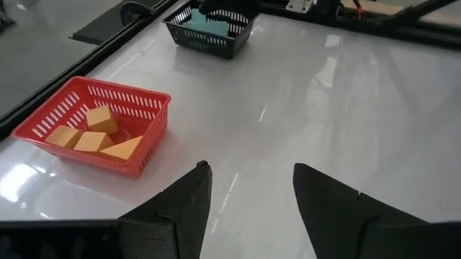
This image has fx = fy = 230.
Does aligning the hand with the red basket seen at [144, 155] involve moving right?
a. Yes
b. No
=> b. No
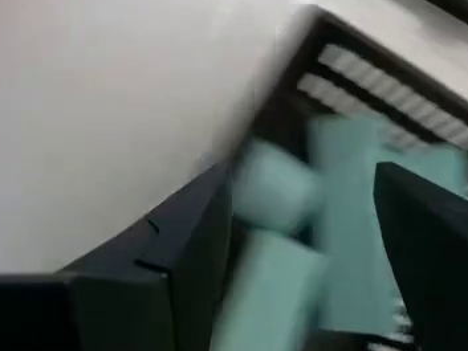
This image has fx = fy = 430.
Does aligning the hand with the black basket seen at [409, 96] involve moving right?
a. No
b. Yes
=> b. Yes
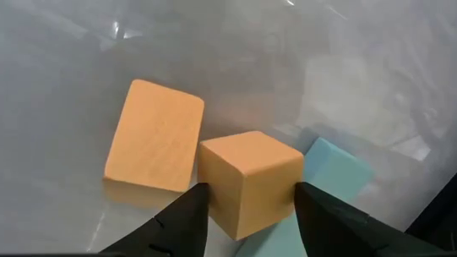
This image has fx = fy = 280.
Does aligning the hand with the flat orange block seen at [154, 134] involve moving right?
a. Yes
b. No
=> b. No
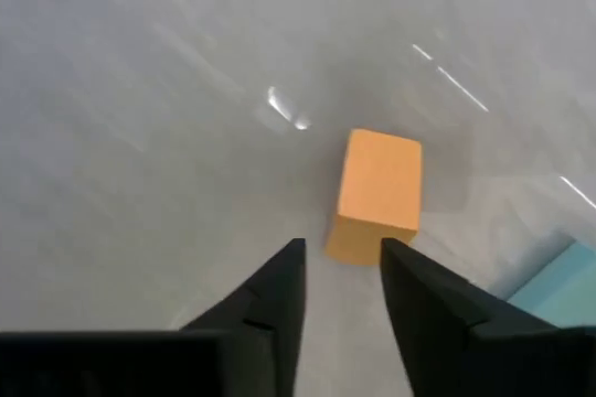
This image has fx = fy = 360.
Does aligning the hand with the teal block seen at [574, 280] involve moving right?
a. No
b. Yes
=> b. Yes
